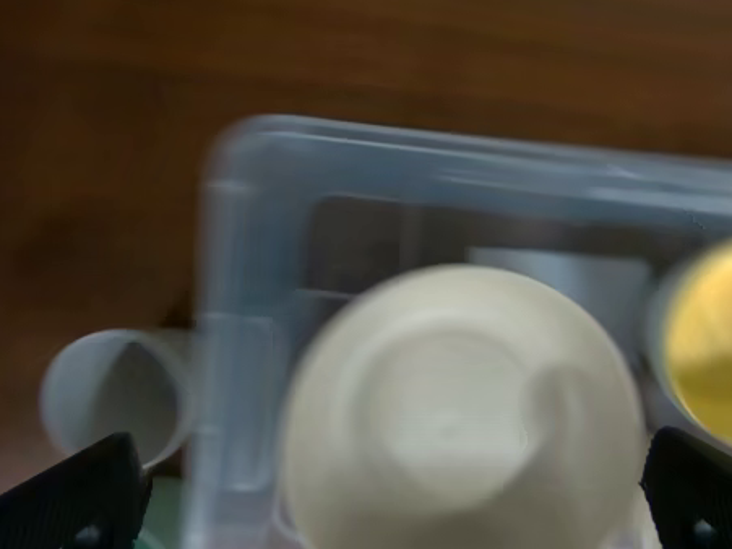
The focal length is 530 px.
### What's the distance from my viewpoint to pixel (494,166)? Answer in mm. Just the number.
241

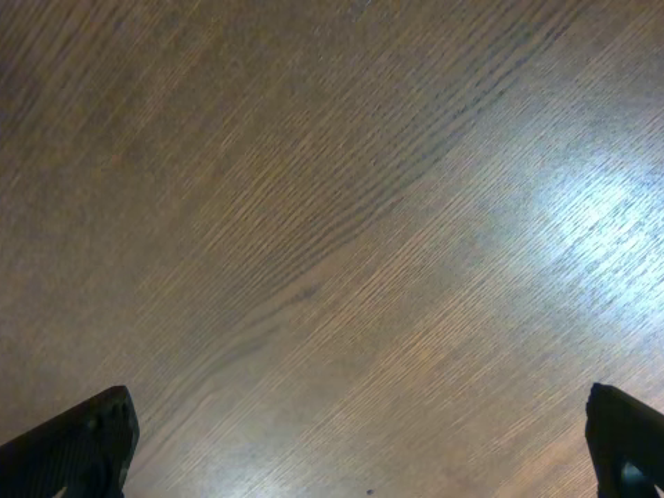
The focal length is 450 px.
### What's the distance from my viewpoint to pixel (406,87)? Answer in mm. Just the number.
242

